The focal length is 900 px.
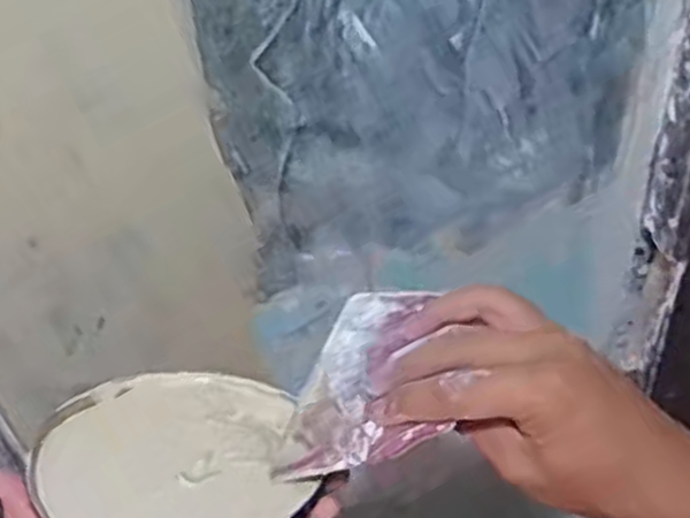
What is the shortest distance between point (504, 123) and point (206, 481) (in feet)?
1.22

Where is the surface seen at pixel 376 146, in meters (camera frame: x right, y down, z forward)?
(0.023, -0.079, 0.644)

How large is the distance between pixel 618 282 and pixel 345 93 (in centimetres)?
40.8

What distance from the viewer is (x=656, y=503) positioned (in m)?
0.39

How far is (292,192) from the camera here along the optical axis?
0.64m

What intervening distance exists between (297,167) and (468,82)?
0.447 ft

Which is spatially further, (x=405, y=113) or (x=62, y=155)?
(x=405, y=113)

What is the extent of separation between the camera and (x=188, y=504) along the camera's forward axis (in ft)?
1.40

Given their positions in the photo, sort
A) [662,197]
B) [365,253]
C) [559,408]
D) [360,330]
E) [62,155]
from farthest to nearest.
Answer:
1. [662,197]
2. [365,253]
3. [62,155]
4. [360,330]
5. [559,408]

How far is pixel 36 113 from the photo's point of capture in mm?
515

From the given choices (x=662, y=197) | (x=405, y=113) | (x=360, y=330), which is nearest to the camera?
(x=360, y=330)

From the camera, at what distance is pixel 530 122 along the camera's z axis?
27.38 inches

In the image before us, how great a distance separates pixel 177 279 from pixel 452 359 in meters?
0.29

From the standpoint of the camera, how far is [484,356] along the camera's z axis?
0.40 meters

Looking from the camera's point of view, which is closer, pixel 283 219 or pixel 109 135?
pixel 109 135

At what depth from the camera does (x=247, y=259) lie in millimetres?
655

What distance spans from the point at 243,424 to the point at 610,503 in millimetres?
202

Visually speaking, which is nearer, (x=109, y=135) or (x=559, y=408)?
(x=559, y=408)

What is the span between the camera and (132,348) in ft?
2.15

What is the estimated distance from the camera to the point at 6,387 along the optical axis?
631 millimetres

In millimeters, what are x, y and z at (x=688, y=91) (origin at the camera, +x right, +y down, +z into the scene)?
(270, -131, 717)

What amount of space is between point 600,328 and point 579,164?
228 millimetres

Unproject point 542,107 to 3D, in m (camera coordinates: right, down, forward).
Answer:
(0.150, -0.114, 0.691)
